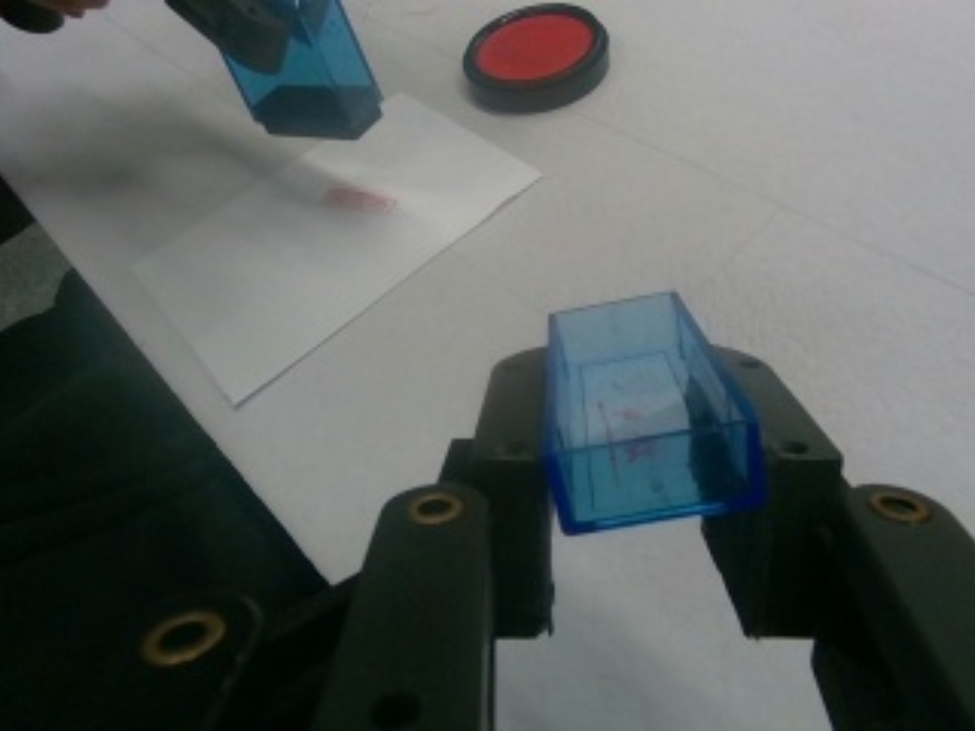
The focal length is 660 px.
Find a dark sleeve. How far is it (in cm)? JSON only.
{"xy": [59, 504], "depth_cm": 21.9}
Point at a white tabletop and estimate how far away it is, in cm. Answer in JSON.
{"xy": [909, 229], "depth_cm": 23.2}
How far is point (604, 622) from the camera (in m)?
0.174
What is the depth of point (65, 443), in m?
0.239
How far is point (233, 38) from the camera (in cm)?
21.8
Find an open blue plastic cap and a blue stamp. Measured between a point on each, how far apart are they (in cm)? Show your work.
Open blue plastic cap: pixel (650, 415), depth ≈ 8.8 cm
Blue stamp: pixel (300, 71), depth ≈ 22.9 cm
Gap across the image ≈ 15.0 cm
Depth gap = 22.9 - 8.8 = 14.1 cm
Straight-line distance = √(gap across the image² + depth gap²) = √(15.0² + 14.1²) = 20.6 cm
